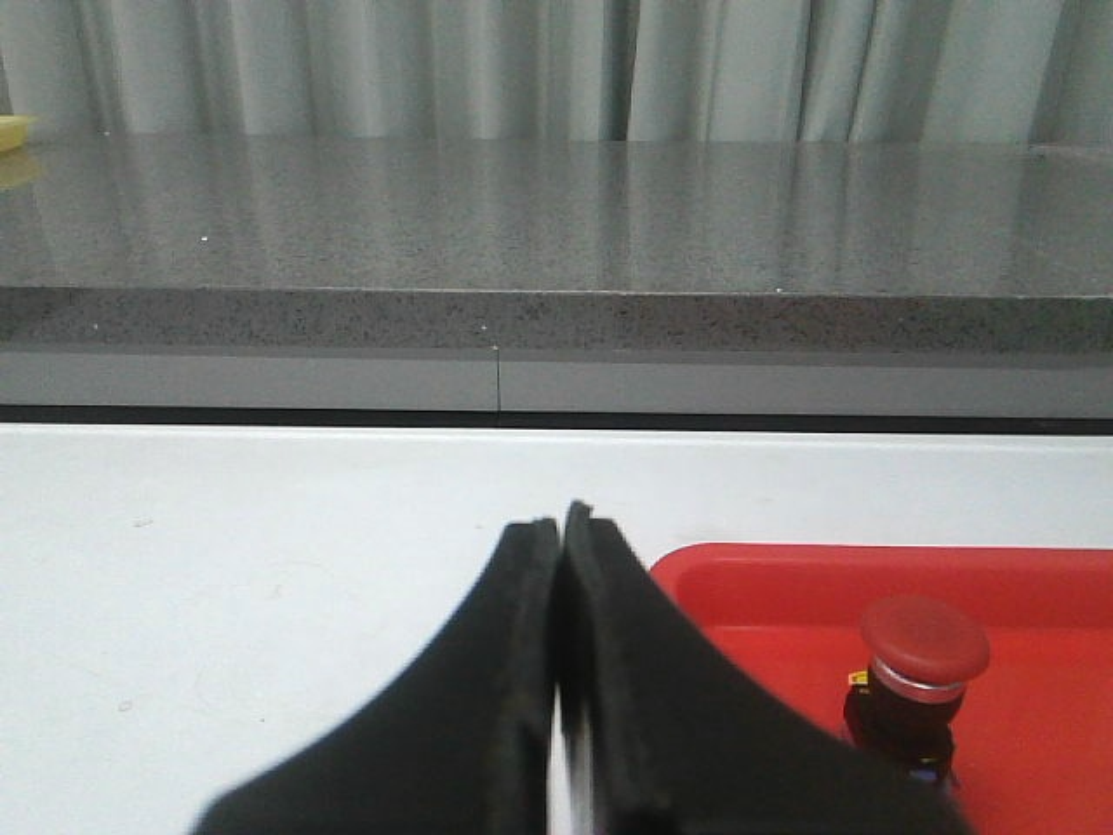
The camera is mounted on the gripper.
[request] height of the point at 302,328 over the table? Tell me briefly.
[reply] Its height is 2.8 in.
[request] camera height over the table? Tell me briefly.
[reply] The camera is at 10.3 in.
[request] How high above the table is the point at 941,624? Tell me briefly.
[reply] It's 3.2 in up.
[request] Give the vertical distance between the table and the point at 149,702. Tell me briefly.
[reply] It's 0.0 in up.
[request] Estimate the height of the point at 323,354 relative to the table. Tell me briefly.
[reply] Its height is 1.9 in.
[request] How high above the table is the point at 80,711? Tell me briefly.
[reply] It's 0.0 in up.
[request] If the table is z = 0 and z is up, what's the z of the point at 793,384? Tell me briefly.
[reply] Its height is 1.2 in.
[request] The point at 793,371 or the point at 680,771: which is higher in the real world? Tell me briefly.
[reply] It's the point at 680,771.
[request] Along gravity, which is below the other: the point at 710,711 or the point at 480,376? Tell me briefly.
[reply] It's the point at 480,376.
